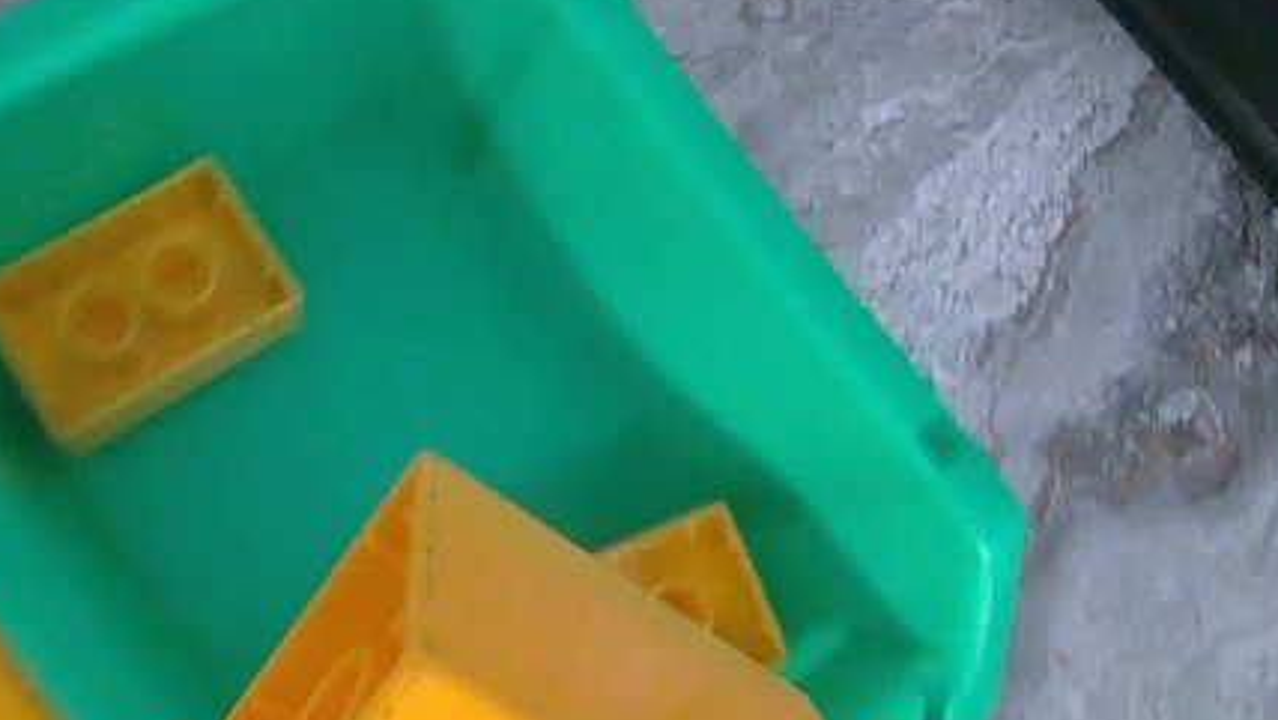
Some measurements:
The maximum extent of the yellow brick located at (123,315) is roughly 0.047 m.
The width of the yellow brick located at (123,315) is 0.033 m.
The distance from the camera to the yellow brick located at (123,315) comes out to 0.201 m.
